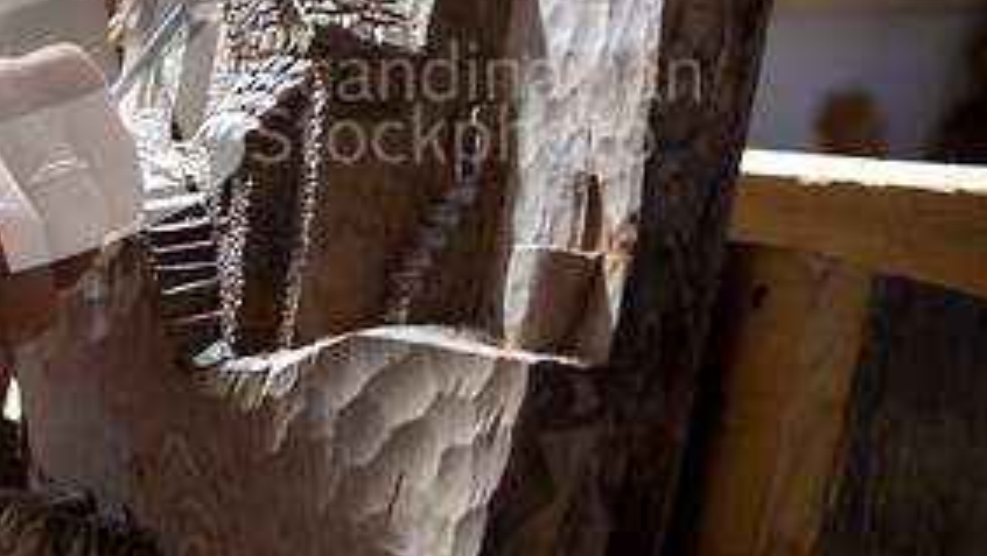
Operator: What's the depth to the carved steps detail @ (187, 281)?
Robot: The carved steps detail @ (187, 281) sits about 74.4 centimeters away.
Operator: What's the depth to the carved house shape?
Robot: The carved house shape sits about 68.9 centimeters away.
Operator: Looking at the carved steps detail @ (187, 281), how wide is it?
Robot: About 2.5 centimeters, judging by the image.
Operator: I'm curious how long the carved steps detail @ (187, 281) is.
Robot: close to 5.7 centimeters
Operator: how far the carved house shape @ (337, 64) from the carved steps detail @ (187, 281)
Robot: Somewhere around 11.5 centimeters.
